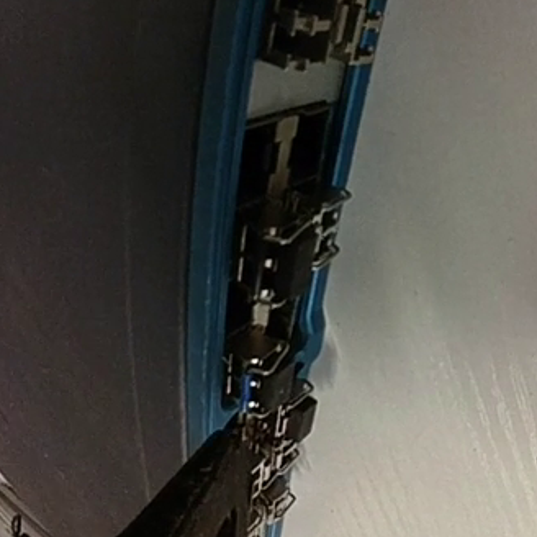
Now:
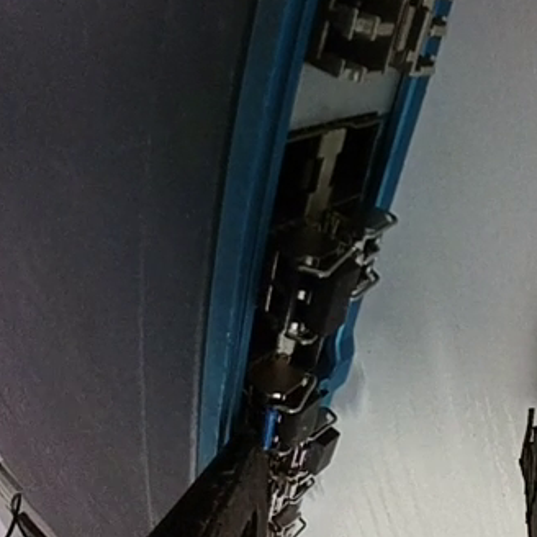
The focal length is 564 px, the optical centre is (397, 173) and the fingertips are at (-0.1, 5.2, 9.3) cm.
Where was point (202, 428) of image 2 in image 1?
[189, 397]
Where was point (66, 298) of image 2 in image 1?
[56, 295]
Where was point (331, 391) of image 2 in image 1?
[307, 364]
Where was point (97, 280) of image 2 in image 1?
[85, 273]
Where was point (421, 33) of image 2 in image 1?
[356, 27]
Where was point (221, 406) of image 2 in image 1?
[205, 372]
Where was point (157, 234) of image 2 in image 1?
[139, 220]
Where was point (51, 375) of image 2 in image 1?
[44, 373]
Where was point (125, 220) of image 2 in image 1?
[107, 212]
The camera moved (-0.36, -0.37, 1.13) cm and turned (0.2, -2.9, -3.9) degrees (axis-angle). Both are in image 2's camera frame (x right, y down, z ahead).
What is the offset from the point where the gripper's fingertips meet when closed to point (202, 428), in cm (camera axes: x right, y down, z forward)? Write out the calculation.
In image 1: (189, 397)
Lens distortion: too large to triangulate
Depth by eye ≈ 8.7 cm
Right of the camera ≈ -3.4 cm
Down from the camera ≈ 4.4 cm
From the fingertips = (right, down, depth) − fingertips = (-3.4, 4.4, 8.7) − (-0.1, 5.2, 9.3) = (-3.3, -0.8, -0.6) cm
Would closing now pinch that exact spot? maybe
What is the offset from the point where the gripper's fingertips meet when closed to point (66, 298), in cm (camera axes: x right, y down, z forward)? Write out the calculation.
In image 1: (56, 295)
Lens distortion: too large to triangulate
Depth by eye ≈ 10.8 cm
Right of the camera ≈ -7.3 cm
Down from the camera ≈ 2.8 cm
From the fingertips = (right, down, depth) − fingertips = (-7.3, 2.8, 10.8) − (-0.1, 5.2, 9.3) = (-7.2, -2.4, 1.5) cm
Would closing now pinch that exact spot? no
